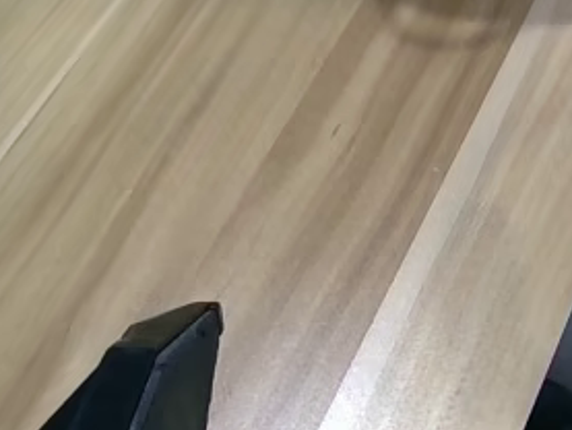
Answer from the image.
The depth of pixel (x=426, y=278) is 0.243 metres.
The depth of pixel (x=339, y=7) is 0.298 metres.
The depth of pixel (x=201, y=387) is 0.121 metres.
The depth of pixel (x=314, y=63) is 0.287 metres.
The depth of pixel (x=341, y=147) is 0.269 metres.
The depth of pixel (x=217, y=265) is 0.254 metres.
